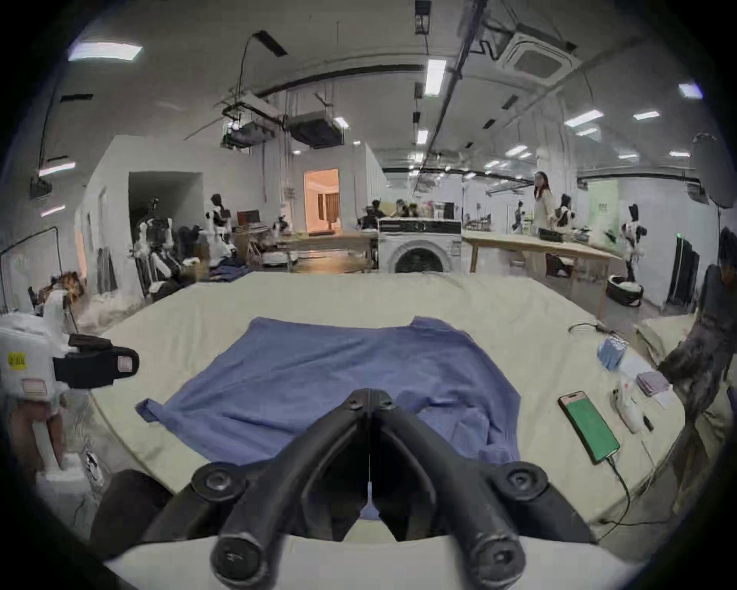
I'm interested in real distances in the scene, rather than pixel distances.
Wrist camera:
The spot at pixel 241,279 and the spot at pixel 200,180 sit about 15.5 ft from each other.
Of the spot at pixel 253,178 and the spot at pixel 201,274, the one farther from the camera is the spot at pixel 253,178.
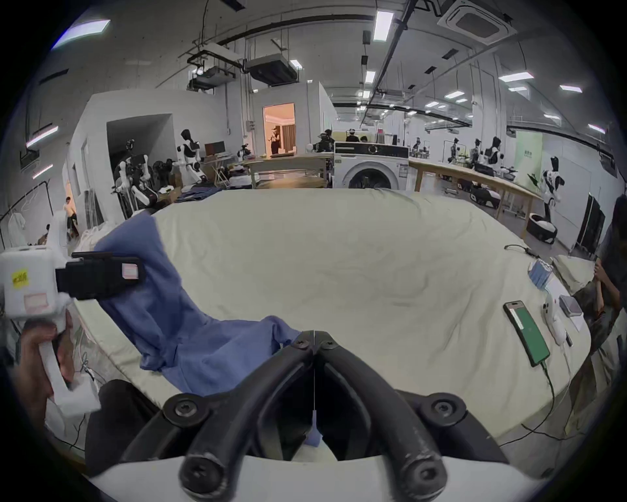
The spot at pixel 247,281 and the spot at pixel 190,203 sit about 3.0 ft from each other.
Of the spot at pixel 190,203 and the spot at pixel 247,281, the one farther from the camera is the spot at pixel 190,203.
